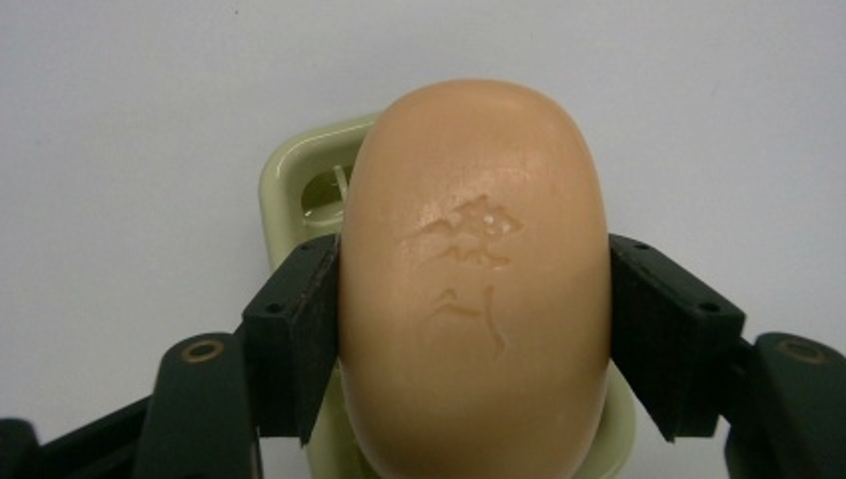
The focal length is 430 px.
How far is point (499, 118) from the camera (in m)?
0.083
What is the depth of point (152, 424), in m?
0.052
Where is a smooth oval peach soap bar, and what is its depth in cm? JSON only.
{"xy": [473, 316], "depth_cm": 7.5}
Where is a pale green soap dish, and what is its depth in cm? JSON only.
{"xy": [306, 172], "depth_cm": 14.0}
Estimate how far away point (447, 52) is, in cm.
18.7
